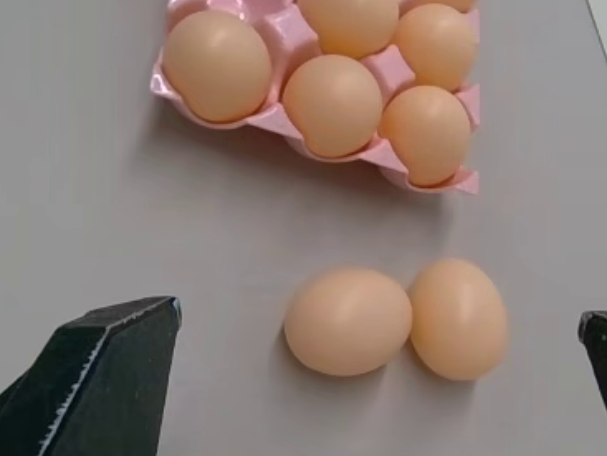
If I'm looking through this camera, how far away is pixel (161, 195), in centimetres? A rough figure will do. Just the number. 24
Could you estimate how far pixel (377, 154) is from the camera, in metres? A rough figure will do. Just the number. 0.25
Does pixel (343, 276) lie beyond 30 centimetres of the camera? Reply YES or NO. NO
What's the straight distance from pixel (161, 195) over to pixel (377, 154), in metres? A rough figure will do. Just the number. 0.08
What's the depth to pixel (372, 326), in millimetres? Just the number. 214
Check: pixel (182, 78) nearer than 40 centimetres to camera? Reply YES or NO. YES
